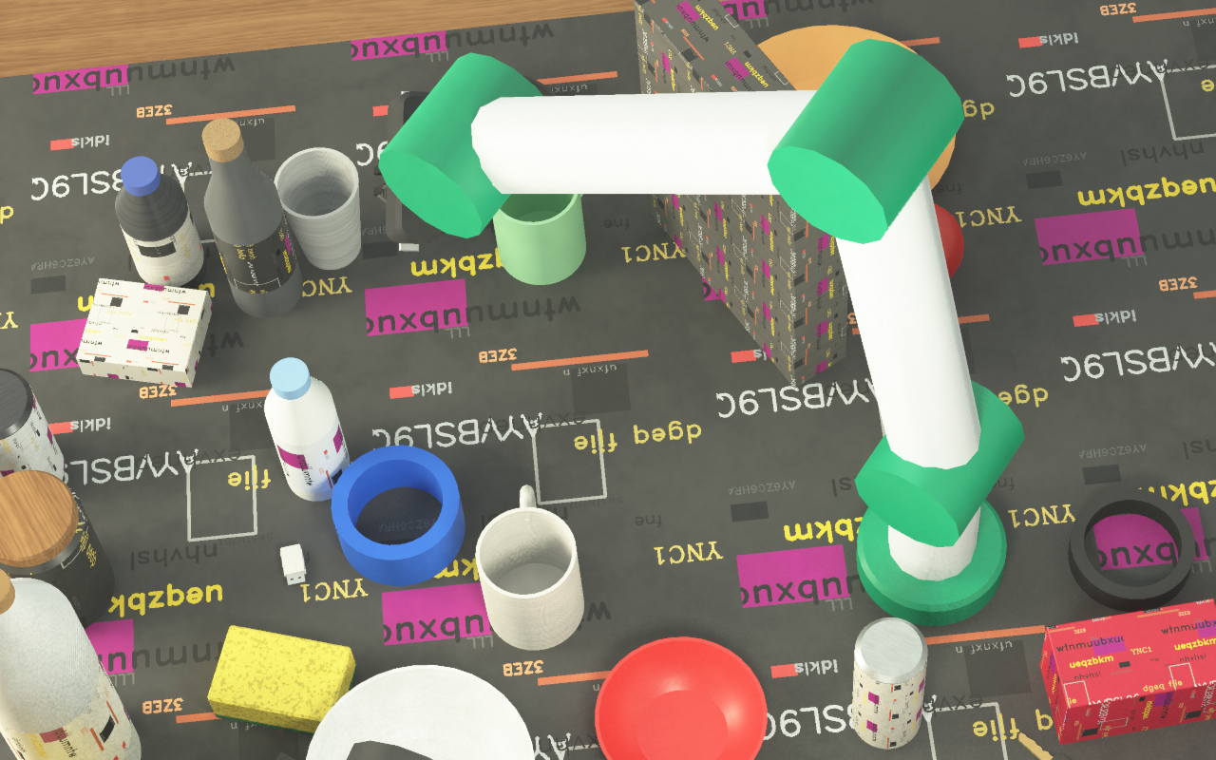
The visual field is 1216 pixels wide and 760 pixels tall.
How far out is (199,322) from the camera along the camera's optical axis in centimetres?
240.9

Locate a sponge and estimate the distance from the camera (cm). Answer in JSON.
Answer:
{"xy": [279, 679], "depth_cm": 223.5}

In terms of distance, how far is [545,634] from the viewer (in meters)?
2.253

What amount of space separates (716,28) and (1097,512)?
488mm

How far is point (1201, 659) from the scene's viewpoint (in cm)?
216.3

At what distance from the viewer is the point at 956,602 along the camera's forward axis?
7.344ft

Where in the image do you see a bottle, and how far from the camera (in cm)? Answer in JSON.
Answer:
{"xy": [249, 226], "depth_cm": 231.8}

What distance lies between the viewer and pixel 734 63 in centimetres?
217.2

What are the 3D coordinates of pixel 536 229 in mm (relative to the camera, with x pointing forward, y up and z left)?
(2364, 123, 58)

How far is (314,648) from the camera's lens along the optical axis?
224.7cm

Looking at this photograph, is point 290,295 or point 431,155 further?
point 290,295

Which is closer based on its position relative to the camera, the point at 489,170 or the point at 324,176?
the point at 489,170

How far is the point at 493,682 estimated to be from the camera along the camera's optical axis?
2265 mm

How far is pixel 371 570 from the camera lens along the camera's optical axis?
2.295 meters

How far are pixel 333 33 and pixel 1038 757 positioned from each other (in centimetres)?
149.5

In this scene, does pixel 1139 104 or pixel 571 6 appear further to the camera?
pixel 571 6

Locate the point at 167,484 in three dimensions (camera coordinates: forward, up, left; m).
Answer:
(2.367, -0.086, 0.360)

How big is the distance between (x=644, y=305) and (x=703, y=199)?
14.2 centimetres

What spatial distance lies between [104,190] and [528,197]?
374 mm
